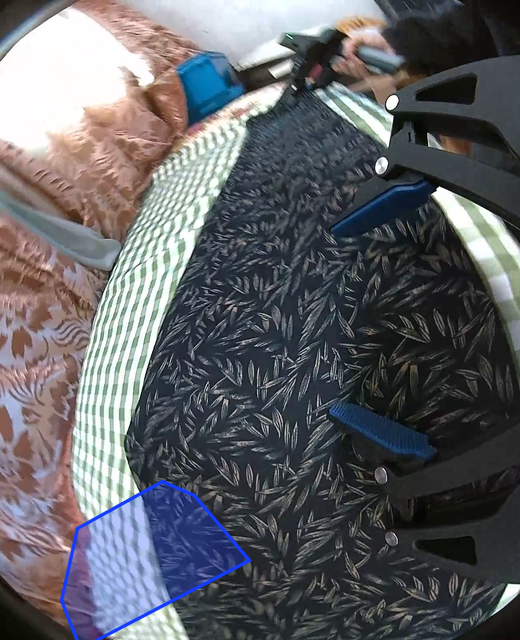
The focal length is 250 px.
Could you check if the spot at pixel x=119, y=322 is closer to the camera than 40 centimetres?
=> Yes
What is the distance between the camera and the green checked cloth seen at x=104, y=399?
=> About 24.7 centimetres
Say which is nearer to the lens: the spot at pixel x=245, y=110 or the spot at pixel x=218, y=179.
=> The spot at pixel x=218, y=179
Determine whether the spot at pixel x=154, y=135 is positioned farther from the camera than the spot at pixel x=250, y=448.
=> Yes
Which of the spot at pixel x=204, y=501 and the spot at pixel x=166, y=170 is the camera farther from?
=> The spot at pixel x=166, y=170
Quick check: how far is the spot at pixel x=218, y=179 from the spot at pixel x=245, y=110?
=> About 39.4 centimetres
